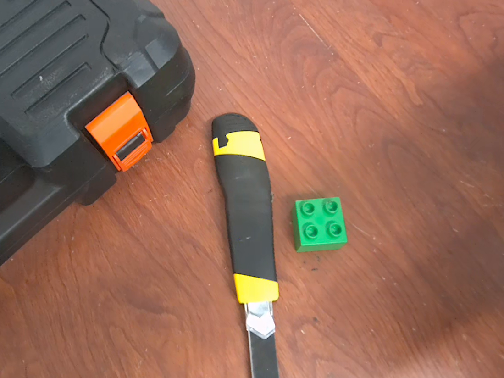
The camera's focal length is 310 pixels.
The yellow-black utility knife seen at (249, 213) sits 23 cm from the camera.
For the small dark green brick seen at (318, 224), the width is 3 cm.
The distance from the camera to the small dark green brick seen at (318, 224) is 22 cm.
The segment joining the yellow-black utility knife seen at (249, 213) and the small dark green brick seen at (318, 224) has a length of 5 cm.
